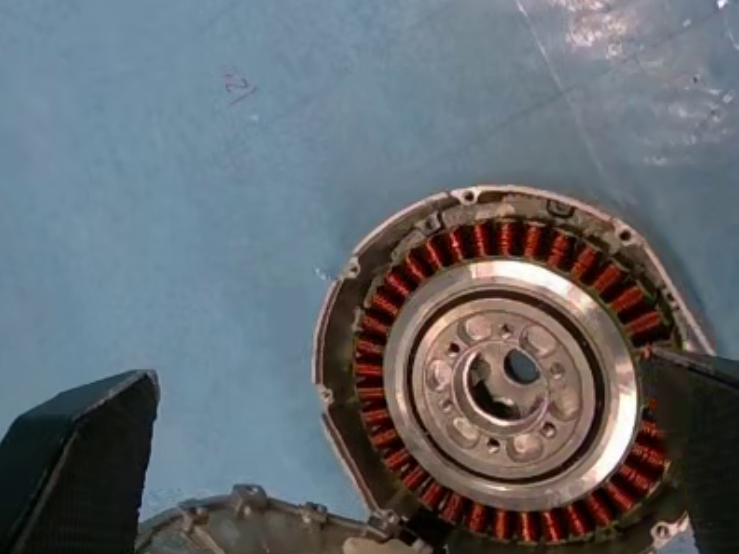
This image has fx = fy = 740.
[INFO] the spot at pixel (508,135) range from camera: 197 mm
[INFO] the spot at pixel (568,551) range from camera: 178 mm
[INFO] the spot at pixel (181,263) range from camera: 254 mm
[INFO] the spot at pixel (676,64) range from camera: 178 mm
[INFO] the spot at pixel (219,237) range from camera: 245 mm
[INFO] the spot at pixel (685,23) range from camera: 176 mm
